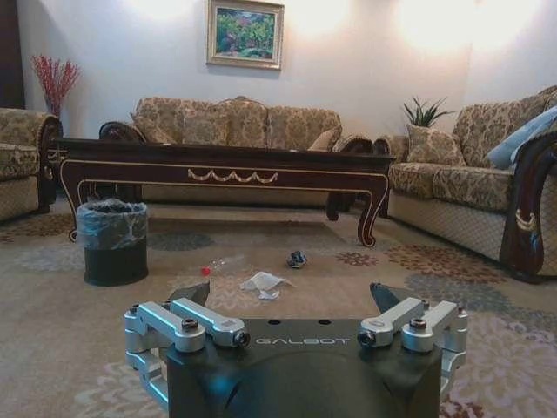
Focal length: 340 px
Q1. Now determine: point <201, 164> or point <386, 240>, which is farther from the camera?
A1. point <386, 240>

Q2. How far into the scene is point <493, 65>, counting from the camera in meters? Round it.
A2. 3.6

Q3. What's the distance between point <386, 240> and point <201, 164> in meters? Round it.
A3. 1.2

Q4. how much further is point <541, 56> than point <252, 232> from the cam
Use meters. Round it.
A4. 0.9

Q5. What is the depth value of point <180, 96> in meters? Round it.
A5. 3.6

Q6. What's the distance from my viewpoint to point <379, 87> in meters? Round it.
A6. 3.9

